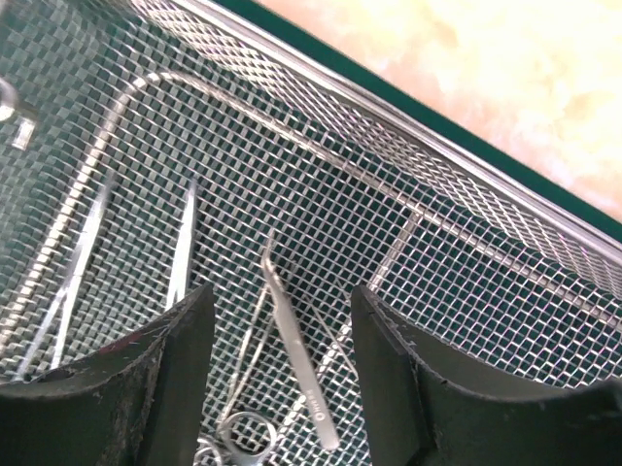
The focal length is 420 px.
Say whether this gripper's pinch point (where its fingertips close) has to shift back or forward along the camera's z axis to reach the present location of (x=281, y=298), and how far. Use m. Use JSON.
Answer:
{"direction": "forward", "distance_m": 0.060}

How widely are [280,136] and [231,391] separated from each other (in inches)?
5.24

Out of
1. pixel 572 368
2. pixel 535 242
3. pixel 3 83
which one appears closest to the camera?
pixel 3 83

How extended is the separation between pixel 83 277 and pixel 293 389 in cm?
12.3

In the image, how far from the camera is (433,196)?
0.675 feet

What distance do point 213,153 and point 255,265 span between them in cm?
6.0

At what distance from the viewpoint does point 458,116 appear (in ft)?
0.679

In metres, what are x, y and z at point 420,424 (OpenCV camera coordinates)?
(0.018, 0.032, 0.071)

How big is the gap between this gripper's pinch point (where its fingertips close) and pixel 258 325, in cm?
7.1

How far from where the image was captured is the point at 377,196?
0.689 ft

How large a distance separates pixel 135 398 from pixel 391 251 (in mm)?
158

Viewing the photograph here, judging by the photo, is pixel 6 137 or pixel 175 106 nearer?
pixel 6 137

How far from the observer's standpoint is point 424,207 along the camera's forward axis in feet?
0.685

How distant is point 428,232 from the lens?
0.683 feet

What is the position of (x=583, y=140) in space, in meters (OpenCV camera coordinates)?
(0.131, -0.045, 0.207)

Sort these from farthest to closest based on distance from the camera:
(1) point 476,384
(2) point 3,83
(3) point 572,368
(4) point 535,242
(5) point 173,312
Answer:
(3) point 572,368 → (4) point 535,242 → (2) point 3,83 → (5) point 173,312 → (1) point 476,384

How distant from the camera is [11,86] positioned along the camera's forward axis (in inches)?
6.01

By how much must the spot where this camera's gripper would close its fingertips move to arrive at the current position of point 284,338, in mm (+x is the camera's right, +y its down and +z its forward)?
(-3, 31, 61)

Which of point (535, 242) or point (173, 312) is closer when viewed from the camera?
point (173, 312)

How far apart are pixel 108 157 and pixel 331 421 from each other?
0.577ft

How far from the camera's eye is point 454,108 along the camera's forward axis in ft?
0.677

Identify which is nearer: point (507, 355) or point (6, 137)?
point (6, 137)

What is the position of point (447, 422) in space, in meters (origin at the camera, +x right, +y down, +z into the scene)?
(0.019, 0.027, 0.060)

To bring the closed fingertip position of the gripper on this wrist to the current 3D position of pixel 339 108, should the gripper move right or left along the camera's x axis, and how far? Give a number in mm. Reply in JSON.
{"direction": "right", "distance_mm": 21}

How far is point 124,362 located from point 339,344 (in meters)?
0.147

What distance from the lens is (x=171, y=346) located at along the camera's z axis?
9.1 cm

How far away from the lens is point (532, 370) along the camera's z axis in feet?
0.713
